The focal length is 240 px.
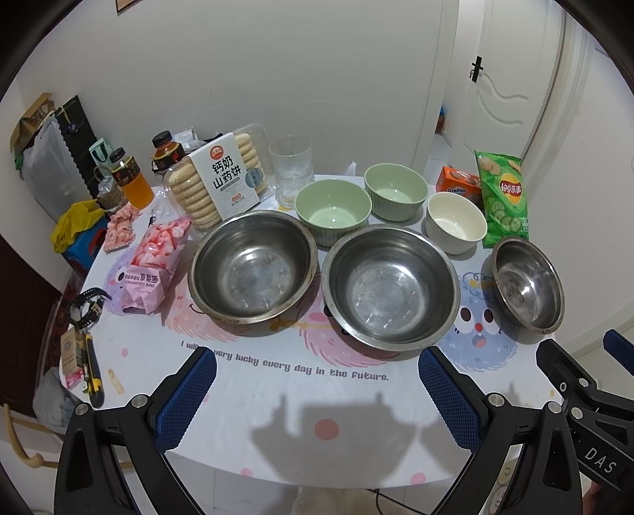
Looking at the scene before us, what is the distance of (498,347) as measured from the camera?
28.4 cm

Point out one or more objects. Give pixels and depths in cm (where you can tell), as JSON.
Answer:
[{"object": "table", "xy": [278, 396], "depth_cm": 26.9}, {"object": "clear cup", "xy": [291, 168]}, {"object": "white bowl", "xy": [456, 226], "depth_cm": 39.3}, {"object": "pink snack bag", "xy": [147, 266], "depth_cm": 28.9}]

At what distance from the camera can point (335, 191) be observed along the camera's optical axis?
1.285 feet

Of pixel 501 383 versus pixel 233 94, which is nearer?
pixel 501 383

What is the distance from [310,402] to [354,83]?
98.5 centimetres

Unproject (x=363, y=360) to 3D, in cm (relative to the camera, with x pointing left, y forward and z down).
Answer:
(-5.7, 29.0, 10.2)

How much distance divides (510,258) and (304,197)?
0.381 metres

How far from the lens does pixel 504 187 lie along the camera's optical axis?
0.328m

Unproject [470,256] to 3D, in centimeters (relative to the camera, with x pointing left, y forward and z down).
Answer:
(-26.5, 36.7, -3.9)

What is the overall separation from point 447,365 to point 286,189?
37.9cm

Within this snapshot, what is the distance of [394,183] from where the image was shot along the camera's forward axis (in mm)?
429

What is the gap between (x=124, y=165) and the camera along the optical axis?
359 millimetres

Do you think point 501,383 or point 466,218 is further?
point 466,218

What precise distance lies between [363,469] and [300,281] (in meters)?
0.256

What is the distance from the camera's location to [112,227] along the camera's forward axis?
1.259 feet

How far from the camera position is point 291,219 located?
1.120ft

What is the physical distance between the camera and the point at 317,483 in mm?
212
